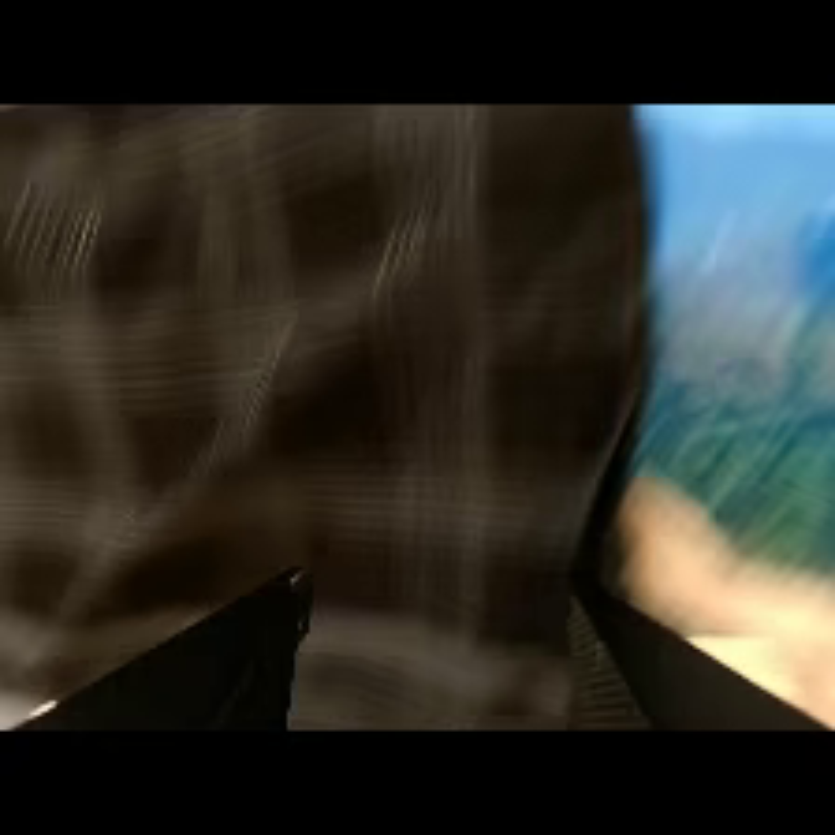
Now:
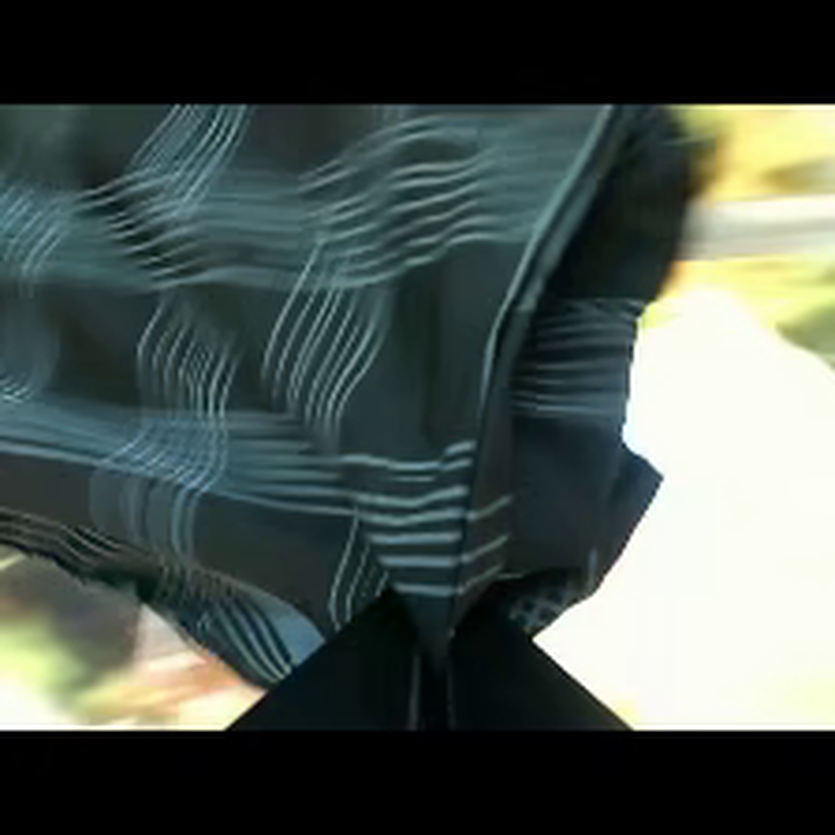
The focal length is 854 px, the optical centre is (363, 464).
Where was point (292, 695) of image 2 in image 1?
on the gripper
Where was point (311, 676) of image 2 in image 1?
on the gripper
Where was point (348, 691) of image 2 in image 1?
on the gripper
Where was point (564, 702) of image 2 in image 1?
on the gripper
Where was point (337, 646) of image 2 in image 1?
on the gripper
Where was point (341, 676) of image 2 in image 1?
on the gripper
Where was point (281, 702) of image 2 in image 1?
on the gripper
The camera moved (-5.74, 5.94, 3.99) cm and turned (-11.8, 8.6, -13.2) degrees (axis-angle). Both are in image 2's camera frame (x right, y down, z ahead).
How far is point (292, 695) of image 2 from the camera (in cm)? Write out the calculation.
In image 1: it moves with the camera, so can't triangulate
Depth ≈ 11.0 cm
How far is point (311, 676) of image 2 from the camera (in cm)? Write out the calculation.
In image 1: it moves with the camera, so can't triangulate
Depth ≈ 11.8 cm
